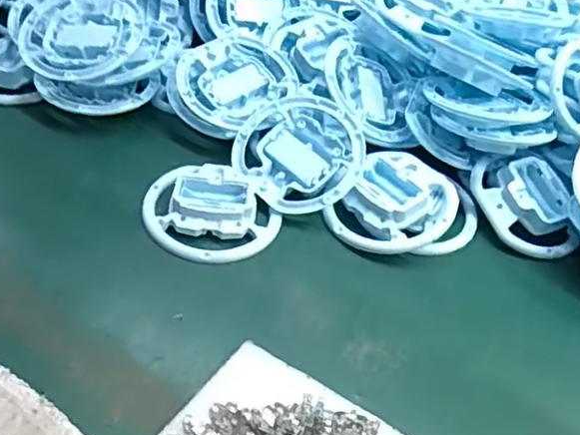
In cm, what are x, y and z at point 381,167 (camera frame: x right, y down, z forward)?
(7.5, -4.1, 51.3)

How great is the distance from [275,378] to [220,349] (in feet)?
0.142

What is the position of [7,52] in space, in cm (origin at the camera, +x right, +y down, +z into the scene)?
(-26.6, -15.6, 59.9)

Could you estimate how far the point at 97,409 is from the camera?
14.41 inches

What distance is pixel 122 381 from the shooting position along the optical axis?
0.383 meters

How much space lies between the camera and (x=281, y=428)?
0.348 meters

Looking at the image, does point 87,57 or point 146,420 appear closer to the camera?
point 146,420

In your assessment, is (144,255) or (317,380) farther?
(144,255)

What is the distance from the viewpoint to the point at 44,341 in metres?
0.392

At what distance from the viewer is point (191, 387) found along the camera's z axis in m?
0.384

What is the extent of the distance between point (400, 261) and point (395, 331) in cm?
6.5

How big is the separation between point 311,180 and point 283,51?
0.155 meters

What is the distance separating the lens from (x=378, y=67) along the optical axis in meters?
0.587

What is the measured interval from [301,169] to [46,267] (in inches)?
8.22

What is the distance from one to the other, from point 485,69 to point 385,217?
0.158 m

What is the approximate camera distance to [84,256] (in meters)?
0.441

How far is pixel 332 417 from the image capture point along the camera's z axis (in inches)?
14.17

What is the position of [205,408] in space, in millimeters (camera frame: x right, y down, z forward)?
(-49, 109, 362)

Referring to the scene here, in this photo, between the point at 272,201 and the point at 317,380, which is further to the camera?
the point at 272,201

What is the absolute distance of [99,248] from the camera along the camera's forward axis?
448 mm

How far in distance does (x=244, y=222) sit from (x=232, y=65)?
0.179 metres

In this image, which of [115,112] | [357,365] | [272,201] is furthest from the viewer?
[115,112]

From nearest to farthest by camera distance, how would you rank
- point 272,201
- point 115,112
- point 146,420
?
point 146,420 → point 272,201 → point 115,112
